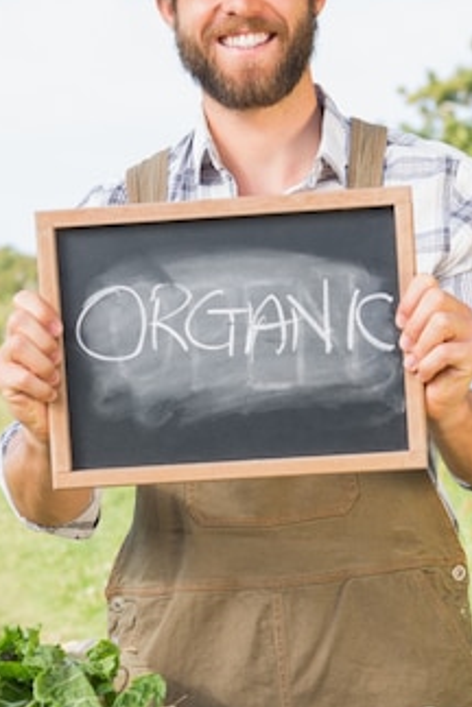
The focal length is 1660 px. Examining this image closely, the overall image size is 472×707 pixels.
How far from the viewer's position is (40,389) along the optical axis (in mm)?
3088

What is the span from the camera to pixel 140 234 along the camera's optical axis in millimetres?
3149

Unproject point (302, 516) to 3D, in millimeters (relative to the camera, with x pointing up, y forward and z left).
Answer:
(-347, 3533, -142)

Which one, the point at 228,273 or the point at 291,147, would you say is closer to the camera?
the point at 228,273

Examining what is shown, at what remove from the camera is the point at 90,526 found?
371 cm

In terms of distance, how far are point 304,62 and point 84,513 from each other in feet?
3.72

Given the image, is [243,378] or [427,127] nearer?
[243,378]

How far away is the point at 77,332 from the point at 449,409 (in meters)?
0.71

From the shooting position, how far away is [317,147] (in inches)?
155

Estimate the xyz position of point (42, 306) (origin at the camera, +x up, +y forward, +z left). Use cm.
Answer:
(9, 310, 36)

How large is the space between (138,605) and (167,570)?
11cm

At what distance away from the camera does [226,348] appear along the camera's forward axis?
3161 mm

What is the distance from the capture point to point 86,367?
3.14m

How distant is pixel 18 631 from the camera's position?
8.88 ft

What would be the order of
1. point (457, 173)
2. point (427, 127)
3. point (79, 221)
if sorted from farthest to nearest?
1. point (427, 127)
2. point (457, 173)
3. point (79, 221)

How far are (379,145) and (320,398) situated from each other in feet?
2.84

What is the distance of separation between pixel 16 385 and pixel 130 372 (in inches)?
8.5

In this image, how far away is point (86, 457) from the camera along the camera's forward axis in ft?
10.3

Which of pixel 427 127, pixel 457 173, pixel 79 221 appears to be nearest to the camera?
pixel 79 221

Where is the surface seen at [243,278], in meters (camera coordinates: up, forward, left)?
(0.14, 3.16, -0.01)

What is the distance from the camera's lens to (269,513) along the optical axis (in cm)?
353

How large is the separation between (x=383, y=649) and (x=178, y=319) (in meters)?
0.92
